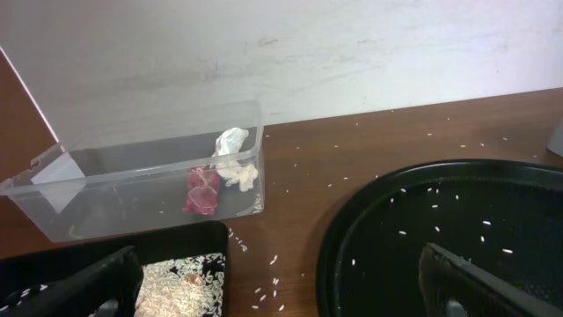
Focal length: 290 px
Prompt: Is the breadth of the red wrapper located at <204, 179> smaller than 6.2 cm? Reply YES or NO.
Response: YES

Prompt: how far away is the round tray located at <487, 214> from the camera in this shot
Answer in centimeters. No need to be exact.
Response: around 31 cm

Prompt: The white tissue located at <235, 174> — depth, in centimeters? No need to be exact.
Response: around 33 cm

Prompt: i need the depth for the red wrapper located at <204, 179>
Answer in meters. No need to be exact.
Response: around 0.33 m

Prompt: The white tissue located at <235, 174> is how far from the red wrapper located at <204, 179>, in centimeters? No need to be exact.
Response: around 4 cm

